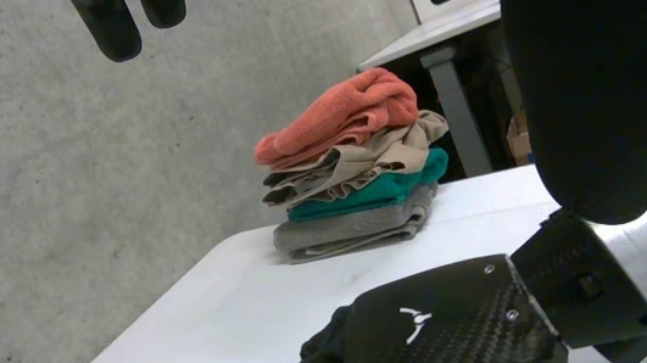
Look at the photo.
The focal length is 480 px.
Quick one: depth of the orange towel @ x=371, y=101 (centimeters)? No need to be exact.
61 cm.
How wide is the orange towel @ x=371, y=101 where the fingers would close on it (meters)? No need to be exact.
0.07 m.
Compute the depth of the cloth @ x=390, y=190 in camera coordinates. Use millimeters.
583 mm.
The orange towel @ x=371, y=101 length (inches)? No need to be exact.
9 in.
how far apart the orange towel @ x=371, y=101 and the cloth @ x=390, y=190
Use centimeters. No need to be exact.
12 cm.
